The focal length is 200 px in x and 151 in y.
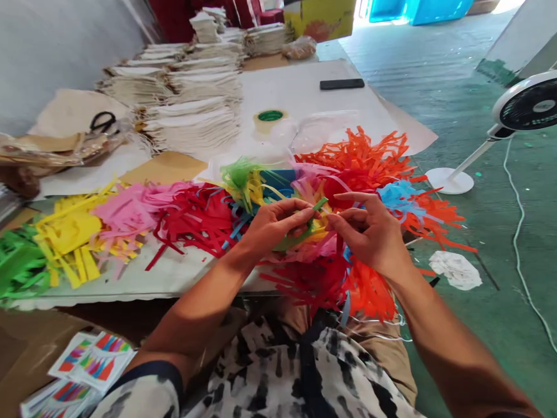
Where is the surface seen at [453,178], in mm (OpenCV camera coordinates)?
(1239, -291, 1387)

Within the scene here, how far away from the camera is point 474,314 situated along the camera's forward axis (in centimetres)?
97.8

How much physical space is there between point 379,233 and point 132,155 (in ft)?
2.603

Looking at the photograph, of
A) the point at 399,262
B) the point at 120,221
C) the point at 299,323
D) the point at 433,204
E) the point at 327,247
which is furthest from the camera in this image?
the point at 299,323

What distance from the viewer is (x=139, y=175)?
22.00 inches

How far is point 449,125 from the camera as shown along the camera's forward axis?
5.792ft

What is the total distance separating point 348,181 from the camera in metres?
0.413

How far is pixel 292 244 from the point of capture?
0.337 m

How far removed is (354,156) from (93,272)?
2.176 ft

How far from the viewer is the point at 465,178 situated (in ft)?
4.486

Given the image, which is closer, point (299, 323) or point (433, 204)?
point (433, 204)

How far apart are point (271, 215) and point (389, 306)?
0.845ft

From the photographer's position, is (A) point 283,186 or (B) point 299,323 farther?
(B) point 299,323

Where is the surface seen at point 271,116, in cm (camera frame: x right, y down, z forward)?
(-2.1, -38.9, 63.9)

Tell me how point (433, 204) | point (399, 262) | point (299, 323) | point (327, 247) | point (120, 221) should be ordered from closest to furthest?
point (399, 262) < point (327, 247) < point (433, 204) < point (120, 221) < point (299, 323)

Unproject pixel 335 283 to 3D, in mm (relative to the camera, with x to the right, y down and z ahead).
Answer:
(89, 153, 313)

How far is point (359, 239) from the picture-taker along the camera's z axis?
25.0 cm

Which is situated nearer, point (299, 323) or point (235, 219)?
point (235, 219)

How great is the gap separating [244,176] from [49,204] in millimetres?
592

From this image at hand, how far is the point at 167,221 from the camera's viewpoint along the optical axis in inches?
17.11

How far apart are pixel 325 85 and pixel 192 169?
674 mm

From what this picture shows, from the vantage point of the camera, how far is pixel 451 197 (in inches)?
55.14

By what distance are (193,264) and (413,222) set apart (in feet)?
1.422
